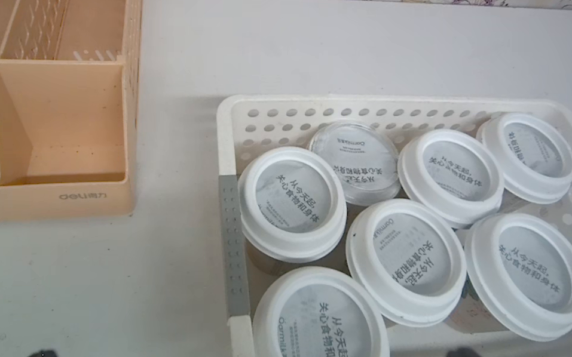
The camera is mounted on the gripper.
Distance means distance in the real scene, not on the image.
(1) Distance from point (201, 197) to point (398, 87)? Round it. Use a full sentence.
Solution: Measured point to point, point (398, 87) and point (201, 197) are 26 centimetres apart.
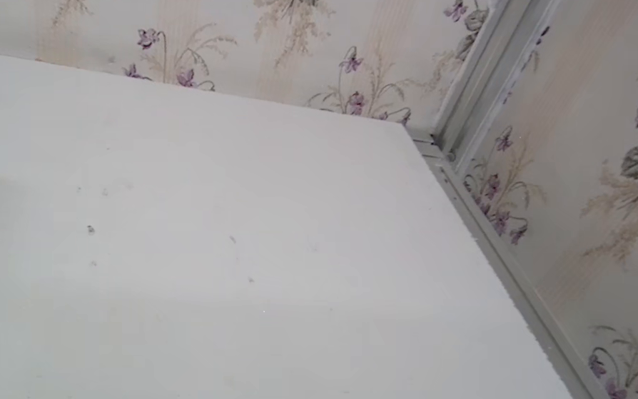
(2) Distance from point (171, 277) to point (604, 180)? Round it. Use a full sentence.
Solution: Measured point to point, point (604, 180) and point (171, 277) are 36 centimetres apart.
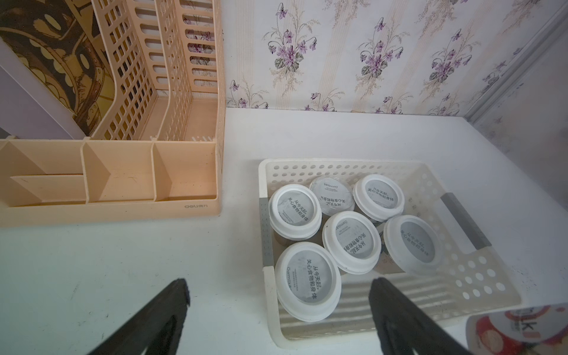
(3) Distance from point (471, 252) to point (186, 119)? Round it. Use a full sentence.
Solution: Measured point to point, point (186, 119) and point (471, 252) are 54 centimetres apart.
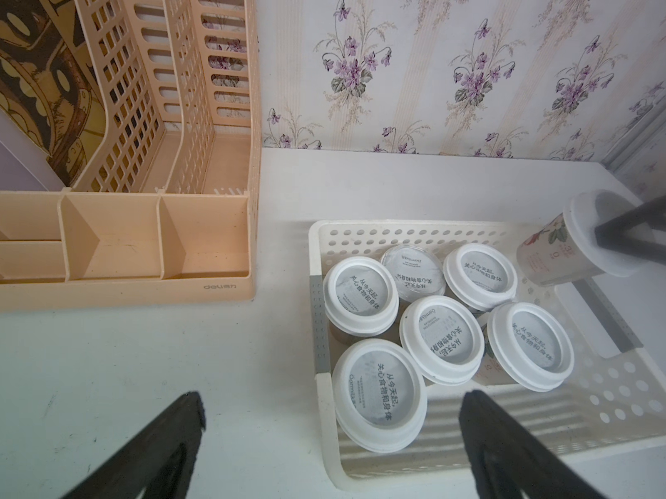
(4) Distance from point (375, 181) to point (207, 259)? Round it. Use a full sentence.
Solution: Measured point to point, point (207, 259) and point (375, 181) are 29 centimetres apart.
